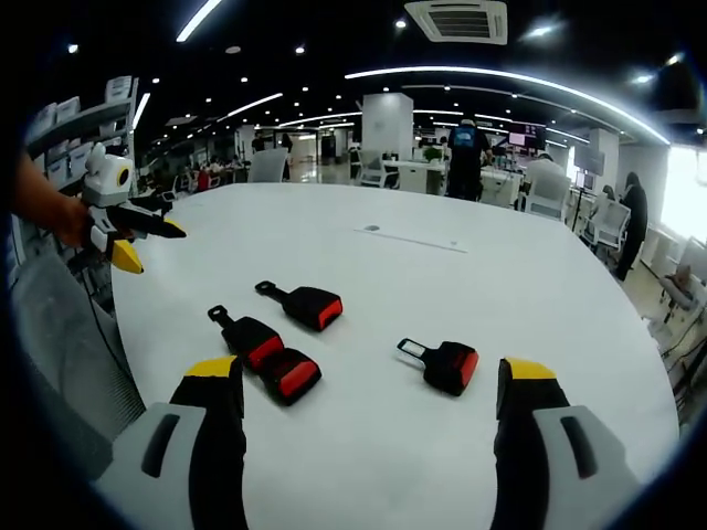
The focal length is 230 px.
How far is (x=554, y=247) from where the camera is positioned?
588 millimetres

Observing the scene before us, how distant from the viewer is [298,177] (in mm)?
5241

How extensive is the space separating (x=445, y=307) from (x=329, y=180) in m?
4.980

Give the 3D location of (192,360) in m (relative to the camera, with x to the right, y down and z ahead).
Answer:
(-0.214, 0.128, 0.223)

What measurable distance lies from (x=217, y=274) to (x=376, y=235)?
0.406m

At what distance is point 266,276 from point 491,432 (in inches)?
16.80

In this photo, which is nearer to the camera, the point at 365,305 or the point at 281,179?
the point at 365,305

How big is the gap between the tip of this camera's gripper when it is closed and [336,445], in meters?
0.108

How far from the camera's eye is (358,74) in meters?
3.817

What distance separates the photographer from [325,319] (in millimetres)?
294

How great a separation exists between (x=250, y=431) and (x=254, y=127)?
298.83 inches

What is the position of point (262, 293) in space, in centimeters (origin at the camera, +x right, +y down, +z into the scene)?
(-16.3, 5.4, 36.4)

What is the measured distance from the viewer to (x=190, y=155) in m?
4.809

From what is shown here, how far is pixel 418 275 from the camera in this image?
1.417 ft

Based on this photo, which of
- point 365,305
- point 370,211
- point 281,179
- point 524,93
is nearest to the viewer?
point 365,305

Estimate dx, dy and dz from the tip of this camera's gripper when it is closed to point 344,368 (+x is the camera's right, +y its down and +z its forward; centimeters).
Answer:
(-2.2, 5.8, 11.6)

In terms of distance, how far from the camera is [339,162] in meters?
5.686

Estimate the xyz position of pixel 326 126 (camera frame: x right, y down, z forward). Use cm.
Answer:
(-94.7, -379.2, 577.0)

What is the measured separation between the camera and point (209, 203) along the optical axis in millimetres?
1109

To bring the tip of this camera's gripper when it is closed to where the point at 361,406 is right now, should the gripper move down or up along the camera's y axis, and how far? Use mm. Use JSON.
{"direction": "down", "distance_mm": 81}

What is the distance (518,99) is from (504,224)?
5622 millimetres

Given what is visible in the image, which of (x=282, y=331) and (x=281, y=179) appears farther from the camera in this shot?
(x=281, y=179)

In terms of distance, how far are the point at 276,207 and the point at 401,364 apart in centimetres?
85.1

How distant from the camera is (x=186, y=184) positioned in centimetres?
392.1

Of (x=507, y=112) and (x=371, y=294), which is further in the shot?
(x=507, y=112)

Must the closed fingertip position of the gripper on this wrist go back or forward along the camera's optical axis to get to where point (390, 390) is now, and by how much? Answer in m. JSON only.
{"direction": "forward", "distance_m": 0.089}

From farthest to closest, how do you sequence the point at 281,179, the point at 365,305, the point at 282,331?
the point at 281,179 → the point at 365,305 → the point at 282,331
